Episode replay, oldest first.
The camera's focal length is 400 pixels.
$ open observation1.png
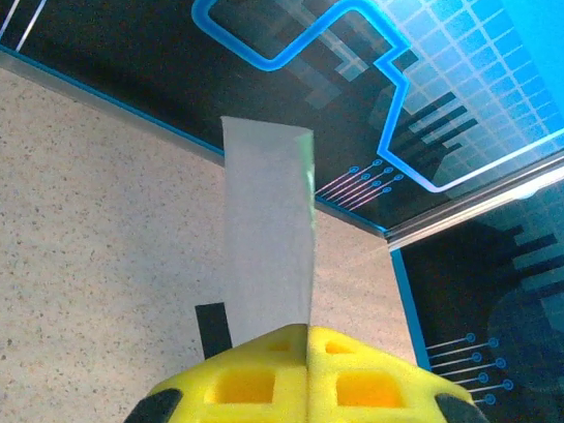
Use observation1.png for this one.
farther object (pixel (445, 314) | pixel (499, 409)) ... Pixel (445, 314).
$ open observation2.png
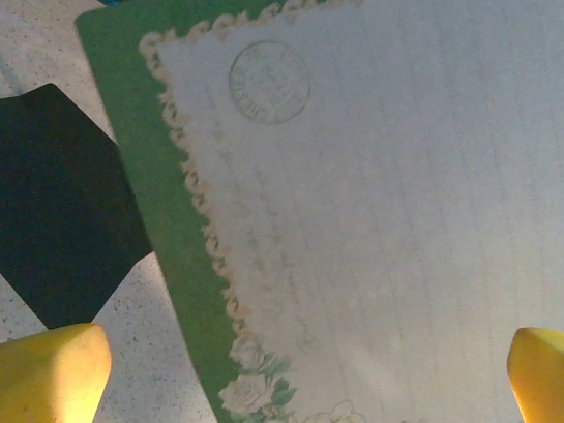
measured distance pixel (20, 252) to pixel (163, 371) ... 16.1 centimetres.
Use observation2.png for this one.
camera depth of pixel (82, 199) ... 36.1 centimetres.
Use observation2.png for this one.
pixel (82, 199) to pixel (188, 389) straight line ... 20.0 centimetres.
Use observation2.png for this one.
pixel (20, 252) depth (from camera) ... 28.0 centimetres.
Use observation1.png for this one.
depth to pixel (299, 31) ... 46.6 centimetres.
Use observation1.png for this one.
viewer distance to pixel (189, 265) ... 48.3 centimetres.
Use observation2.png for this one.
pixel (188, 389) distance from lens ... 38.7 centimetres.
